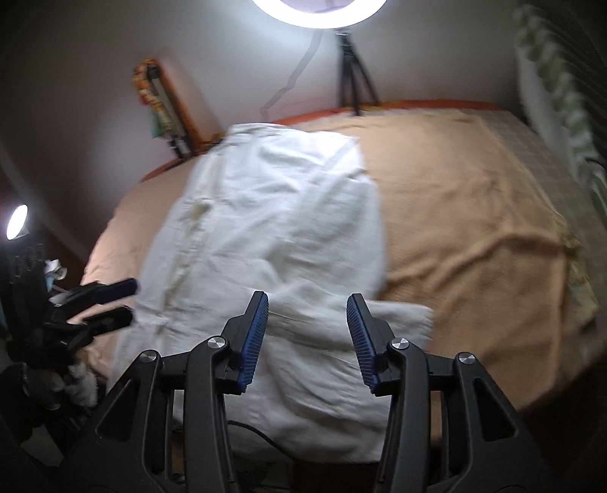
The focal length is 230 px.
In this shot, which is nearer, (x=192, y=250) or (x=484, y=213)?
(x=484, y=213)

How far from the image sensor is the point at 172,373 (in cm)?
6.1

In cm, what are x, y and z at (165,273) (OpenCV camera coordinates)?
(-20.3, 5.2, 29.5)

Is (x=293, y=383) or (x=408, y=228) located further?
(x=408, y=228)

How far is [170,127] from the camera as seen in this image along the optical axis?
1.670 ft

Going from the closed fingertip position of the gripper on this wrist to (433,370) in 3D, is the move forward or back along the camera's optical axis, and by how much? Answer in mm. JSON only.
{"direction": "back", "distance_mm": 67}

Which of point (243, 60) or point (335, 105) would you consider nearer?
point (243, 60)

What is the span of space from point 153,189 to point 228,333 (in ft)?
2.07

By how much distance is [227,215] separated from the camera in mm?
353

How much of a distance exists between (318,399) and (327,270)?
0.13 meters

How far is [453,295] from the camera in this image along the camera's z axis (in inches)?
7.62

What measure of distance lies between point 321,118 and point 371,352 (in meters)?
0.52

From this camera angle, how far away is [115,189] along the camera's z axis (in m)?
0.77

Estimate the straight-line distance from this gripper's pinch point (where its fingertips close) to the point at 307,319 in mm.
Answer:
91

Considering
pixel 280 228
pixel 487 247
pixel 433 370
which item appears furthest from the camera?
pixel 280 228

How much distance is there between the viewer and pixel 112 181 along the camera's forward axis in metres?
0.73

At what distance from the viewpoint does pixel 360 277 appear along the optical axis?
230 millimetres

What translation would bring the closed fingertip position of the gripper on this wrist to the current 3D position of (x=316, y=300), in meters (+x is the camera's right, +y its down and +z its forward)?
(0.011, 0.024, 0.095)

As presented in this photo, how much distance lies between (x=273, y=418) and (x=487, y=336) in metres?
0.22

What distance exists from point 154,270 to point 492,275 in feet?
1.48

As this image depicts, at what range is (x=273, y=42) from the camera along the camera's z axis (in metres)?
0.39

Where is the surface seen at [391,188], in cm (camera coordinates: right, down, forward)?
(12.0, -6.9, 30.1)

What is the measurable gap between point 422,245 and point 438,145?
21.3cm

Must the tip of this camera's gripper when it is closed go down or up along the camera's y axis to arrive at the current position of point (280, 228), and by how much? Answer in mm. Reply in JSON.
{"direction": "up", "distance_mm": 50}

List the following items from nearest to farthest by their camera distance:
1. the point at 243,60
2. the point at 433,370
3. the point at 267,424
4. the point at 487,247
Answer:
the point at 433,370 < the point at 267,424 < the point at 487,247 < the point at 243,60

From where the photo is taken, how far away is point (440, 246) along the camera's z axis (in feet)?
0.75

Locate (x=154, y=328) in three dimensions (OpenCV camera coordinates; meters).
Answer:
(-0.198, 0.119, 0.245)
